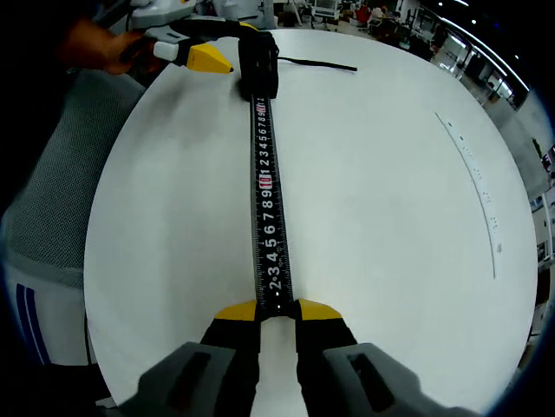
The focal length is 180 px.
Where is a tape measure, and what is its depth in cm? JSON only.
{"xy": [272, 268], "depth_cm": 11.5}
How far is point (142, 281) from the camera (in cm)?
13.1
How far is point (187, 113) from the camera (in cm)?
20.1
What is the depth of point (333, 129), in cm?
17.8
